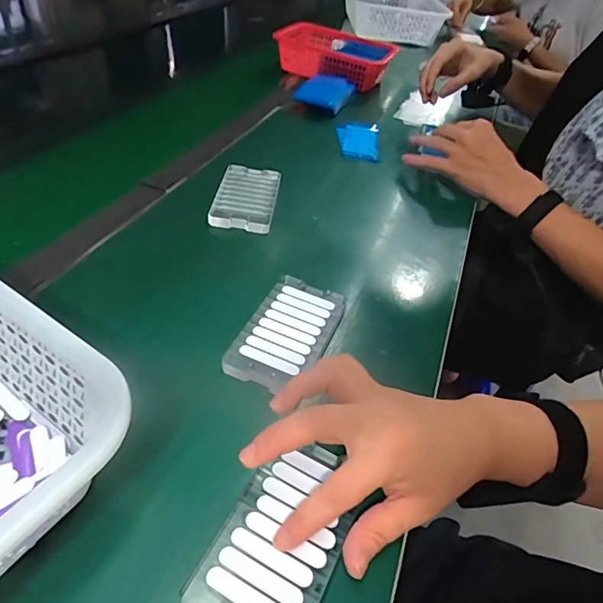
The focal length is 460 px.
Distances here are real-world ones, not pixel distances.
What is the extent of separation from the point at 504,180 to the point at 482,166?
33 millimetres

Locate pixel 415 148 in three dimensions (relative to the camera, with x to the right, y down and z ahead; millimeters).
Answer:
(161, -215, 641)

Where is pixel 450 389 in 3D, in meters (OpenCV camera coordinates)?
(0.277, 0.164, 0.846)

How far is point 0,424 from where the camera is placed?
0.296m

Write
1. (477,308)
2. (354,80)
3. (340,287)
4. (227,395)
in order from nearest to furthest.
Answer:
1. (227,395)
2. (340,287)
3. (477,308)
4. (354,80)

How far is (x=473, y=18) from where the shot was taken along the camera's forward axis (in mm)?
1622

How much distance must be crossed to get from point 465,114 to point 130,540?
2.776ft

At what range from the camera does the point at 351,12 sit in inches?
47.75

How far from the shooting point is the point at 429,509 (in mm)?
268

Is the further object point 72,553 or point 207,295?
point 207,295

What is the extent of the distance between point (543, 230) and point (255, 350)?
15.24 inches

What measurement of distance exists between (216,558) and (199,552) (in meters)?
0.012

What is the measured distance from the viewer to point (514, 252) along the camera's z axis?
59.4 cm

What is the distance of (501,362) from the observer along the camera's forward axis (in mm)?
740

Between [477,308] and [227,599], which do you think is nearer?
[227,599]

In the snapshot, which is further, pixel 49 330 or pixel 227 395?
pixel 227 395

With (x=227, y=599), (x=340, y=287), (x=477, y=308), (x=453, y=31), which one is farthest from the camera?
(x=453, y=31)

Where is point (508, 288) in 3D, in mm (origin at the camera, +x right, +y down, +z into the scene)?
(291, -18, 639)

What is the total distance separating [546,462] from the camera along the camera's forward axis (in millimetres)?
291

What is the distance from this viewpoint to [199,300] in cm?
42.3

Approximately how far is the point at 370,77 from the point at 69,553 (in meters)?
0.835

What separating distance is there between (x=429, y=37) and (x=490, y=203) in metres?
0.834

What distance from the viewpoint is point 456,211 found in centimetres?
58.7
